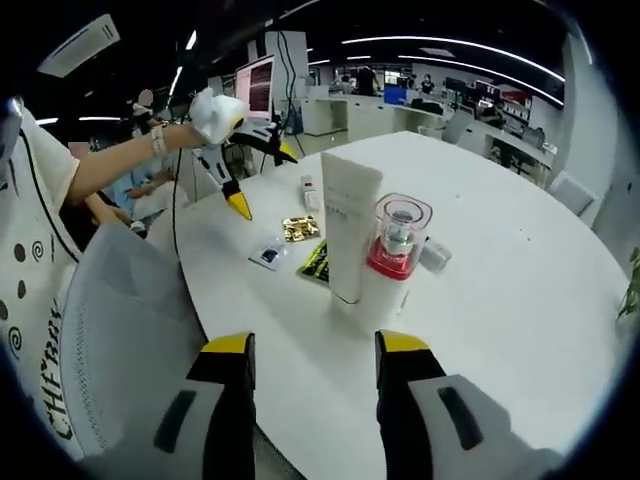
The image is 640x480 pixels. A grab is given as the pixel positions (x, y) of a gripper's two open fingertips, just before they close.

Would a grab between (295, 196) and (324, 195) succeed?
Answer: Yes

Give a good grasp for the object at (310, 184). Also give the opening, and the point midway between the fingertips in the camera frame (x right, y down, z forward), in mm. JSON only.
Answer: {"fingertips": [[299, 196], [319, 192]], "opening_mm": 47, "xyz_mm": [-17, -104, 472]}

